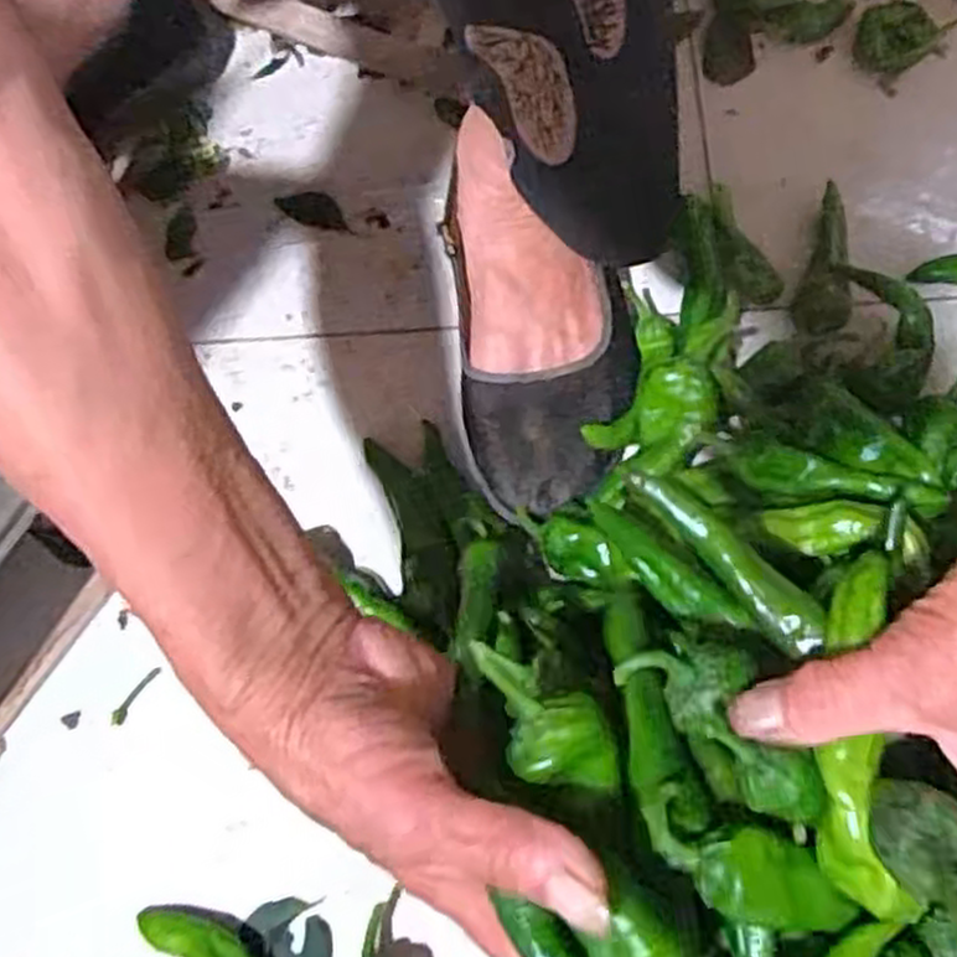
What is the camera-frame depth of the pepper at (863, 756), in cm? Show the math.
Opposite edges: (851, 561), (879, 920)
True span parallel to the image plane ≈ 11.4 cm
Span in pixels = √((879 - 851)² + (920 - 561)²) = 360 px
Focal length ≈ 950 px
Distance = focal length × true span / span in pixels = 950 × 11.4 / 360 = 30.1 cm
